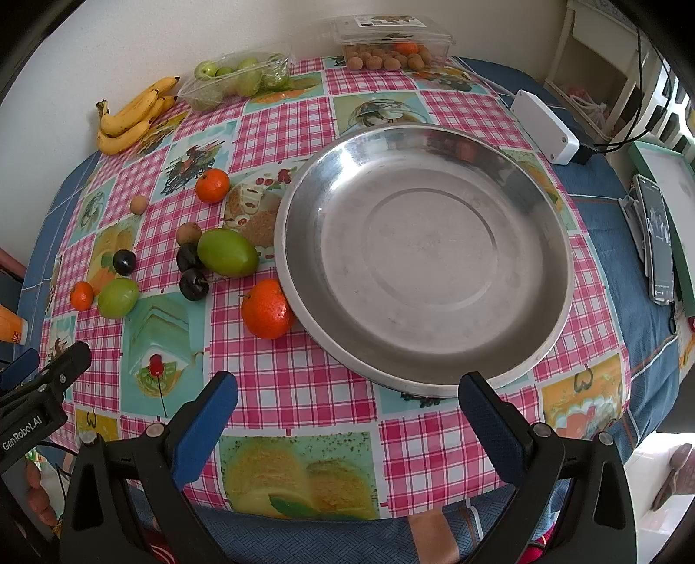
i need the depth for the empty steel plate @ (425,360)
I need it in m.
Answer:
Approx. 0.17 m.
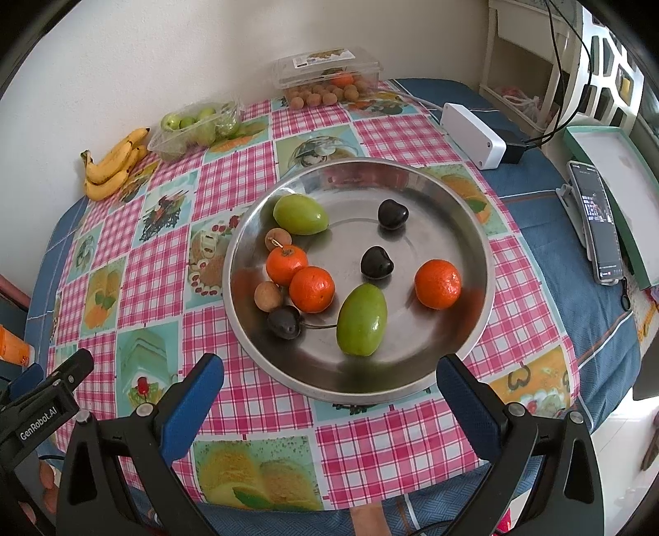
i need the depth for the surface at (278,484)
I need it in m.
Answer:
Approx. 0.16 m.
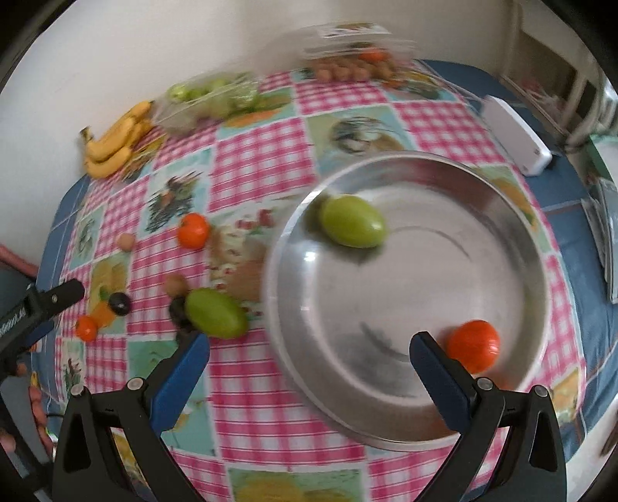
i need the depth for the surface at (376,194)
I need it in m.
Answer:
Approx. 0.20 m.
